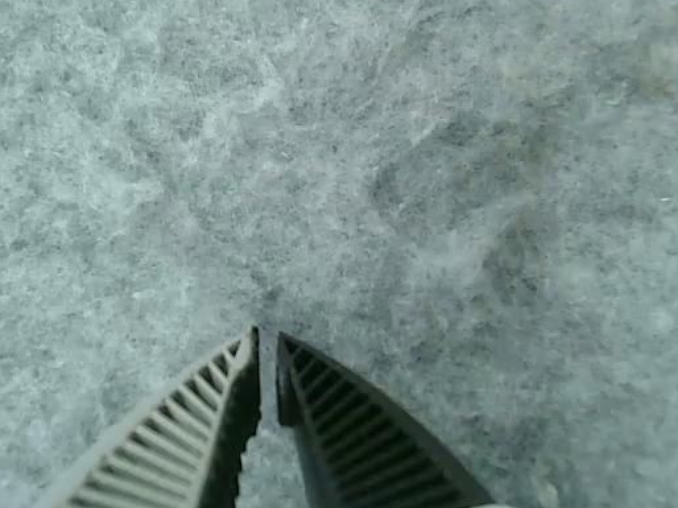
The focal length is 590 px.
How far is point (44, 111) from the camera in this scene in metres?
0.155

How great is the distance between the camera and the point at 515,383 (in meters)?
0.139

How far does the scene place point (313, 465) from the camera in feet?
0.309

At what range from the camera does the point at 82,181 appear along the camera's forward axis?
151 millimetres

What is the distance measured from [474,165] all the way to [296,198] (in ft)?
0.150

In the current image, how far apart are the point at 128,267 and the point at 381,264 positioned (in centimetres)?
6.2

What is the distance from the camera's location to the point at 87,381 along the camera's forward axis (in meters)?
0.139

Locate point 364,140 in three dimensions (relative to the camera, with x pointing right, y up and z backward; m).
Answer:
(0.007, 0.029, -0.154)

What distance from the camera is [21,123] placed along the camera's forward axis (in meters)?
0.155

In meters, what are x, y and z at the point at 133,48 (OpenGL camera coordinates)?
(-0.054, 0.054, -0.160)

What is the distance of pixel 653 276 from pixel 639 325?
0.51 inches

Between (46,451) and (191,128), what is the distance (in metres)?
0.086

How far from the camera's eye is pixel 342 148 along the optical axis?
15.3 centimetres

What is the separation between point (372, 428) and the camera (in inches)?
3.90

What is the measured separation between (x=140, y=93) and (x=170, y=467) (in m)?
0.104

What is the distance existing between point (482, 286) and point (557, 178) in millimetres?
34

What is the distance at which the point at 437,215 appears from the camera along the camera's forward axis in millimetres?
149

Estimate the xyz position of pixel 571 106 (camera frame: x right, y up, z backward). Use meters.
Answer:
(0.060, 0.038, -0.158)
